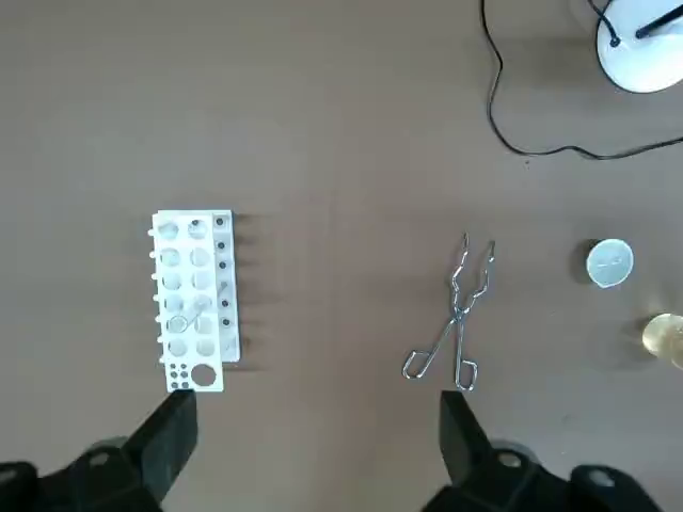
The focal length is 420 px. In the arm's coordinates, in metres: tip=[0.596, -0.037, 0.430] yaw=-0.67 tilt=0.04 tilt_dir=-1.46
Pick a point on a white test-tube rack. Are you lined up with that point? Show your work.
White test-tube rack: pixel (195, 299)
Where the gripper would land: (333, 249)
Offset right in the image ≈ -0.163 m
Offset up in the image ≈ -0.045 m
Image right, in the arm's axes = (cos(yaw), sin(yaw)) = (cos(-0.67), sin(-0.67)) = (0.784, -0.621)
Image up, in the arm's axes = (-sin(yaw), cos(yaw)) = (0.621, 0.784)
Move = offset right * image right + offset up * image up = -0.163 * (0.784, -0.621) + (-0.045) * (0.621, 0.784) = (-0.156, 0.066) m
Target = tip + move = (0.596, -0.037) + (-0.156, 0.066) = (0.440, 0.029) m
Length of the move = sqrt((-0.156)^2 + 0.066^2) = 0.169 m
Lined up (within 0.02 m)? 0.169 >= 0.02, so no
